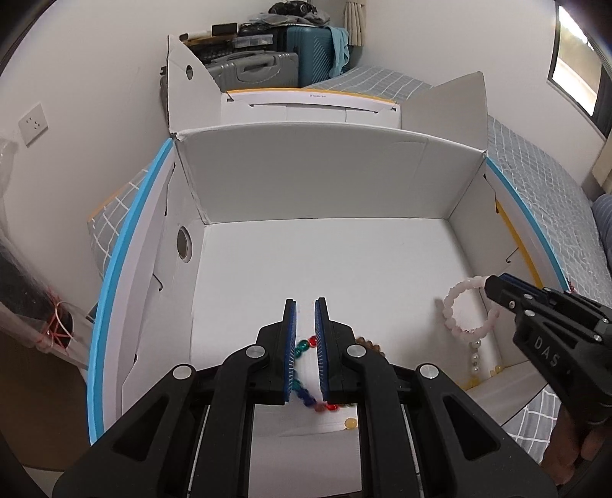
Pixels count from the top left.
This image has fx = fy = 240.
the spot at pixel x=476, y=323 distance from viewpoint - 20.1 centimetres
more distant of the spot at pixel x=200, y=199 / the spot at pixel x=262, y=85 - the spot at pixel x=262, y=85
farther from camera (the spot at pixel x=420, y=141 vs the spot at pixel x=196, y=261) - the spot at pixel x=196, y=261
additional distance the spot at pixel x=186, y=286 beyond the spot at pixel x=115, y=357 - 11.5 centimetres
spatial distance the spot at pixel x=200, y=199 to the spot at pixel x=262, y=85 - 59.5 centimetres
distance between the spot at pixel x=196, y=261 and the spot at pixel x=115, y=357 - 15.0 centimetres
